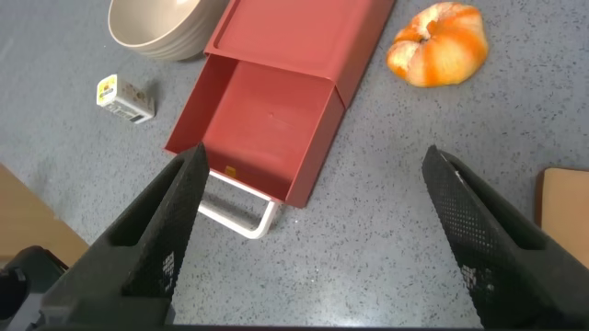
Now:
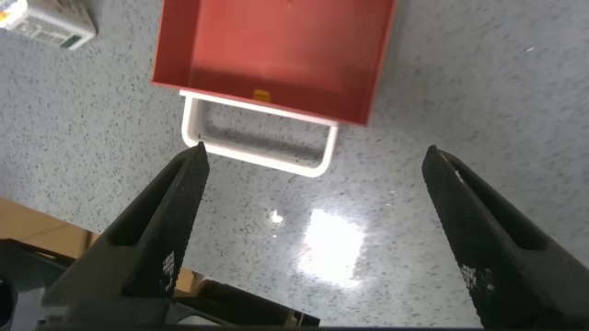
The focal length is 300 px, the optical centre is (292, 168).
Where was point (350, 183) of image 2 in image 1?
[286, 255]
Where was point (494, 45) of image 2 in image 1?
[412, 164]
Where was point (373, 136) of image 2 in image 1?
[310, 219]
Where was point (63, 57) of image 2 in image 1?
[130, 127]
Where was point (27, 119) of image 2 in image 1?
[93, 163]
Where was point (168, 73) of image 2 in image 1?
[179, 145]
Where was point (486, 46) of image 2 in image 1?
[405, 163]
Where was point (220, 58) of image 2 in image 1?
[220, 143]
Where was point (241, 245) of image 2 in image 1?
[194, 291]
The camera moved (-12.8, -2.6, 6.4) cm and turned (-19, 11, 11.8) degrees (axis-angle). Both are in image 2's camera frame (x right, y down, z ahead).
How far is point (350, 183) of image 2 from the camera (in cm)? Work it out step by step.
In image 1: (286, 255)
Lens distortion: small
Without the rotation = (286, 255) rotated by (19, -11, -11.8) degrees = (236, 160)
Disparity in x = 236 - 350 = -114 px
Pixels from centre = 236 - 292 = -56 px
Depth = (focal length × move right - pixels from centre × move ahead) / disparity = (300 × (-12.8) - (-56) × 6.4) / (-114) = (-3840 - (-358.4)) / (-114) = -3481.6 / (-114) = 30.5 cm
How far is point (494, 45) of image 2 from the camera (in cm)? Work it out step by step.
In image 1: (412, 164)
Lens distortion: small
Without the rotation = (412, 164) rotated by (19, -11, -11.8) degrees = (342, 44)
Disparity in x = 342 - 494 = -152 px
Pixels from centre = 342 - 292 = 50 px
Depth = (focal length × move right - pixels from centre × move ahead) / disparity = (300 × (-12.8) - 50 × 6.4) / (-152) = (-3840 - 320) / (-152) = -4160 / (-152) = 27.4 cm
